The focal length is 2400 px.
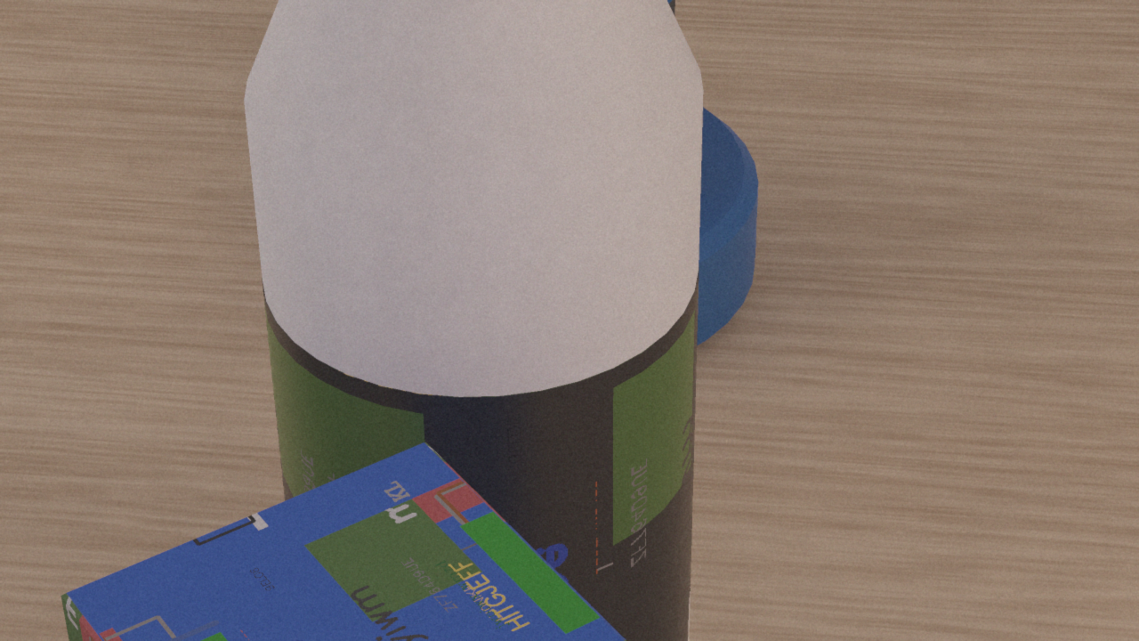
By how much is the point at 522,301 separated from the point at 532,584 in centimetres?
6.3

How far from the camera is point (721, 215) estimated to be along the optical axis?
64.0cm

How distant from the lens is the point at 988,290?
671mm

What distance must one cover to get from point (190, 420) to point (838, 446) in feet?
0.553

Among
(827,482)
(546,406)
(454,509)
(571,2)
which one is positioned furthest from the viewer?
(827,482)

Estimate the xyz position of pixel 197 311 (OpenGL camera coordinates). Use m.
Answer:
(-0.103, 0.003, -0.666)

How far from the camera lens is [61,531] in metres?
0.591

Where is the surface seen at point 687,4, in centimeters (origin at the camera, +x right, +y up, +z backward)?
(4.0, 10.6, -80.7)

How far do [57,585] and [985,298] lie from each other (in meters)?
0.265

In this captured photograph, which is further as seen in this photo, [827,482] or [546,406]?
[827,482]

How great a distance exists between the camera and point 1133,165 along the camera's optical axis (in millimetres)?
723

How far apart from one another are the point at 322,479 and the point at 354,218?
0.060 meters

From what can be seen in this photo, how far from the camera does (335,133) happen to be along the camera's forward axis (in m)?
0.371

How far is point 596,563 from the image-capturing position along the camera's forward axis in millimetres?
417

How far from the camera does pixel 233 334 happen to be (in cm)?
65.7

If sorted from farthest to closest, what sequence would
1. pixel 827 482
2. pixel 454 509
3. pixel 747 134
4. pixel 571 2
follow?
pixel 747 134, pixel 827 482, pixel 571 2, pixel 454 509

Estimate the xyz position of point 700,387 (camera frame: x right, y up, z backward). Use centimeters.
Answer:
(3.5, -1.8, -63.6)

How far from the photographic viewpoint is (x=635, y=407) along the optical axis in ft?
1.323

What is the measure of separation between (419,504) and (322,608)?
25mm

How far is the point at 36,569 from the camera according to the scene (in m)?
0.580

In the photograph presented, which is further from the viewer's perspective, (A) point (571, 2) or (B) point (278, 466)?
(B) point (278, 466)

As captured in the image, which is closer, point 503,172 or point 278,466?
point 503,172
